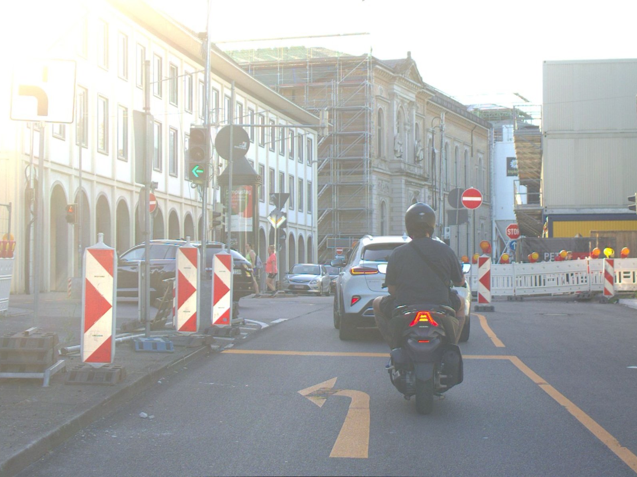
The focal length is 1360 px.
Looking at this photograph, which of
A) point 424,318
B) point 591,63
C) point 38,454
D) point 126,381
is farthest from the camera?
point 591,63

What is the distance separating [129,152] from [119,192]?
6.52 ft

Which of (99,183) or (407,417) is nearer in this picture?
(407,417)

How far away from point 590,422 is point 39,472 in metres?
4.71

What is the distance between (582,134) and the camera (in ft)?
169

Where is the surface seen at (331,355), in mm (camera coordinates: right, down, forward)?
(160, 1426, 16636)

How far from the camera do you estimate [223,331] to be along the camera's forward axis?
19.4m

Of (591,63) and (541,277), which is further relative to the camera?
(591,63)

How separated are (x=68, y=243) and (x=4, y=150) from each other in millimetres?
6079

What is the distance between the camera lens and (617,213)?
53433 millimetres

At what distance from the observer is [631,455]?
367 inches

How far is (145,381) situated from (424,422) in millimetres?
2824

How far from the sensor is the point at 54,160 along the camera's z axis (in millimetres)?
44263

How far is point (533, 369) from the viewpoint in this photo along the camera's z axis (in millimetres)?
15380

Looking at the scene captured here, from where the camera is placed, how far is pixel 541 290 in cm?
3993

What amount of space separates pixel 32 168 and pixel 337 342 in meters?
25.2

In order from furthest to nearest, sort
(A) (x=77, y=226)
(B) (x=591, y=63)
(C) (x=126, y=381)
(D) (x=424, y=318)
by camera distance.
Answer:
(B) (x=591, y=63), (A) (x=77, y=226), (C) (x=126, y=381), (D) (x=424, y=318)

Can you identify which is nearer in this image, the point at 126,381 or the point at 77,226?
the point at 126,381

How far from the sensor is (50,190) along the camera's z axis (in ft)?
146

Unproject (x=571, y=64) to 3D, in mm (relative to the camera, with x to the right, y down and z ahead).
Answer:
(9526, -6528, 51543)

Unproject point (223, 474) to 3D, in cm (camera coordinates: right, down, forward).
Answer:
(-58, 143, 833)

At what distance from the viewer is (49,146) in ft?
144

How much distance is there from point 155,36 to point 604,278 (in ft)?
82.2
